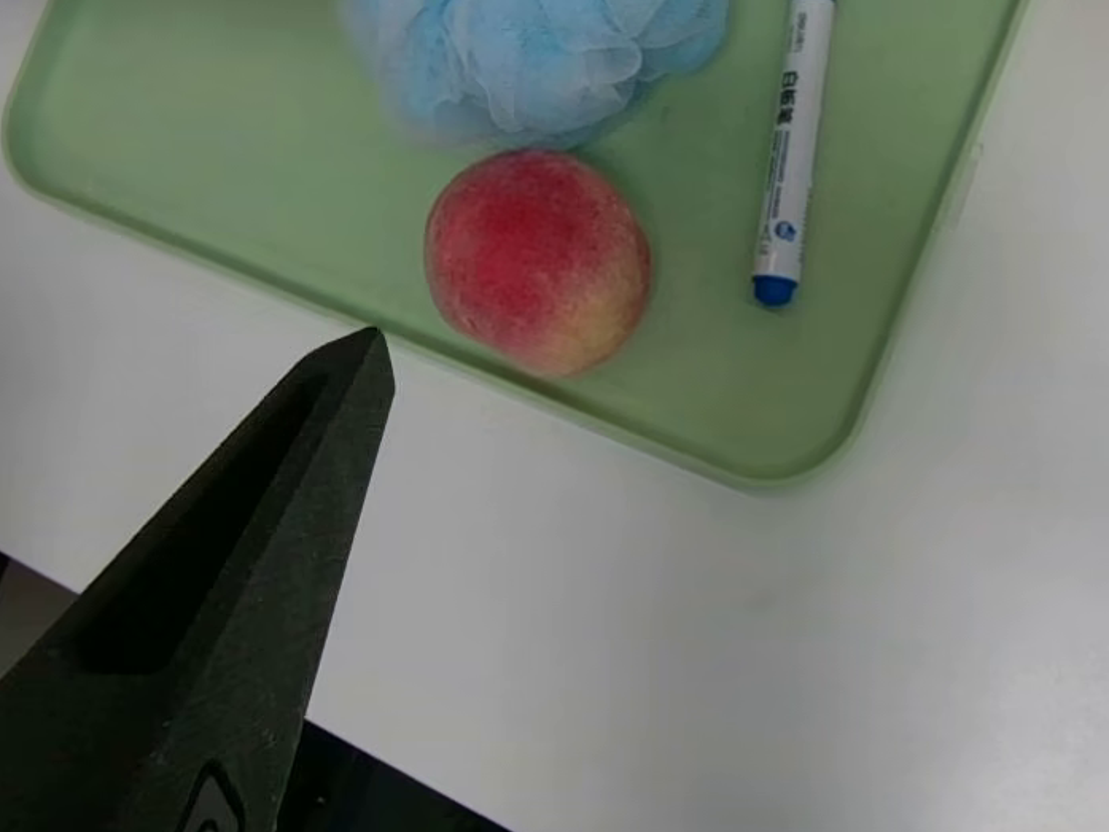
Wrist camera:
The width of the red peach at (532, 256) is 74 millimeters.
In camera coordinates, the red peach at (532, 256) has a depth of 311 millimeters.
